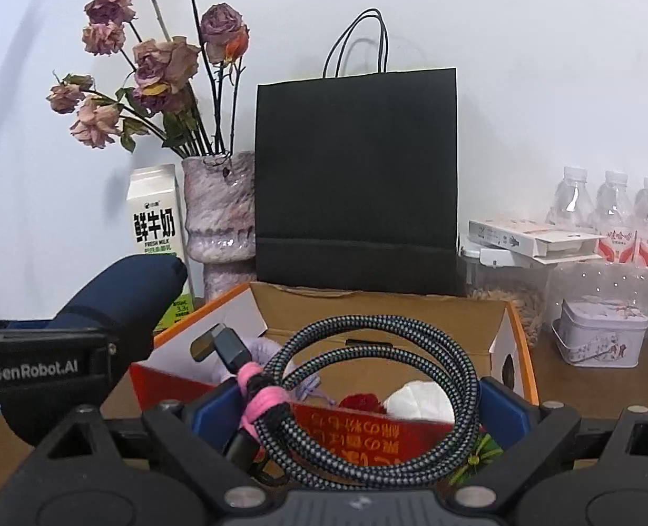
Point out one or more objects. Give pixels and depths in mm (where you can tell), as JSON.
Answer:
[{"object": "tin", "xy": [601, 339], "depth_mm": 353}, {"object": "box", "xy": [511, 342]}, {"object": "coiled braided cable", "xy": [388, 384]}]

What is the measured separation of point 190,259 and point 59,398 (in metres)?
0.472

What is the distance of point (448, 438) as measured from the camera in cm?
11.6

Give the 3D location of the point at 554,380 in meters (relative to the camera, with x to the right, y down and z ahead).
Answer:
(0.245, 0.124, 0.353)

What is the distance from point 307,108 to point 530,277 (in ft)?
1.078

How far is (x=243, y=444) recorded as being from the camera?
0.377ft

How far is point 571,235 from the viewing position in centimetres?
35.0

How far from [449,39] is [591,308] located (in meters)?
0.401

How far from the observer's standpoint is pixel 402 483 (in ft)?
0.338

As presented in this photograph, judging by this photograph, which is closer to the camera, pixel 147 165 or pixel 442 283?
pixel 442 283

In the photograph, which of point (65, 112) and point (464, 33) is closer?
point (464, 33)

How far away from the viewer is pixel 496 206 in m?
0.498

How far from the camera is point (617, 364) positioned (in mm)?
352

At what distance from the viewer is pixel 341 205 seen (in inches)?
18.00

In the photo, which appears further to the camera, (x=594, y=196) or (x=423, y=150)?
(x=594, y=196)

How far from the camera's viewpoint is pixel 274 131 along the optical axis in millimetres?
467

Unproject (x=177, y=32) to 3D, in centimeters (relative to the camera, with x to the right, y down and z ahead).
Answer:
(-27.8, -42.7, 59.7)

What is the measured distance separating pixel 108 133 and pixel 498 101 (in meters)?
0.523
